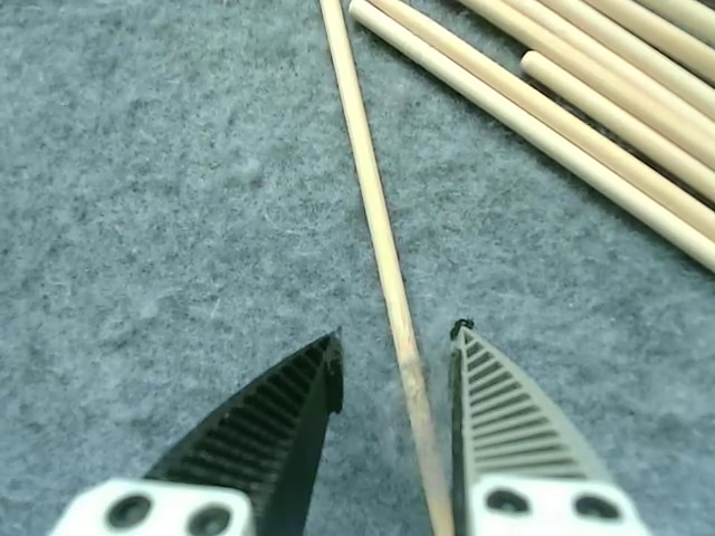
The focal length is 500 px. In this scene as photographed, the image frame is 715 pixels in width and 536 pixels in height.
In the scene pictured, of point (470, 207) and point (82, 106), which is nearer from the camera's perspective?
point (470, 207)

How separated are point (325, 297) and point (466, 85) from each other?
0.223 ft

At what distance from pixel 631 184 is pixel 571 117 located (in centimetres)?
2.2

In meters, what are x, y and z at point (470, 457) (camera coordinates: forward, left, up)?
(0.081, -0.018, -0.030)

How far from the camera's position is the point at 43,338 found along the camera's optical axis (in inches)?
5.91

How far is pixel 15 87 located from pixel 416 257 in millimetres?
138

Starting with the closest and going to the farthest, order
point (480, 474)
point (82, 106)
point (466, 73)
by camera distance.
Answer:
point (480, 474) → point (466, 73) → point (82, 106)

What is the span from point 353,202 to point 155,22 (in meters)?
0.084

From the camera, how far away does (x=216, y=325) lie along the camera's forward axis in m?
0.142

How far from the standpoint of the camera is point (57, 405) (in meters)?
0.147

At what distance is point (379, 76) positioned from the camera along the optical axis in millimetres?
143

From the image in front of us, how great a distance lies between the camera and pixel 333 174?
0.142 meters

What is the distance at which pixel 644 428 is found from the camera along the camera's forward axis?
12.4 cm

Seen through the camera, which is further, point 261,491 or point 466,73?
point 466,73

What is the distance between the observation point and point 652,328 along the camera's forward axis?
0.412 ft

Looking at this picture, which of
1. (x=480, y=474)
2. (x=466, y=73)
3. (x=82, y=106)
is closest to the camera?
(x=480, y=474)

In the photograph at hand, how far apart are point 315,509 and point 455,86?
4.65 inches

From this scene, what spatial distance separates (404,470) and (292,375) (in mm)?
44

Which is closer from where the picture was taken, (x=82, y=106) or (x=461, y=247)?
(x=461, y=247)

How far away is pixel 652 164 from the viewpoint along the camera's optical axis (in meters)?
0.128

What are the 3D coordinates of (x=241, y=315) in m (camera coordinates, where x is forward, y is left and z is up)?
(0.142, 0.032, -0.013)

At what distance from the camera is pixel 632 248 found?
0.128 metres

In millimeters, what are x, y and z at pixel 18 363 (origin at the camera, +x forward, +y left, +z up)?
(151, 101, -28)
